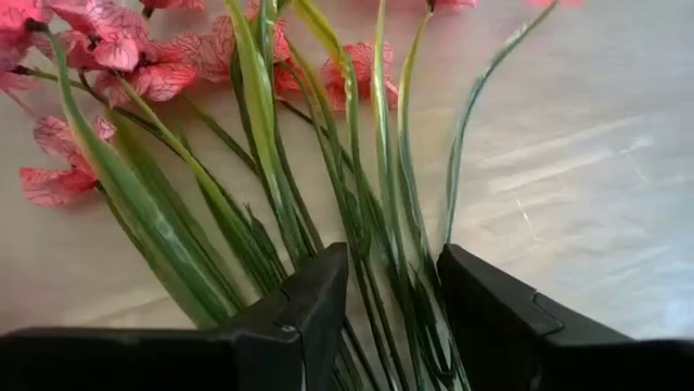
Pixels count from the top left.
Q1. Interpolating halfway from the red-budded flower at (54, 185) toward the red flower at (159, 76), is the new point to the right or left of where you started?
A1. Right.

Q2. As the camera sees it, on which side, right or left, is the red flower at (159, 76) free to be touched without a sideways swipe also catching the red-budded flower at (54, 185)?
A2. Right.

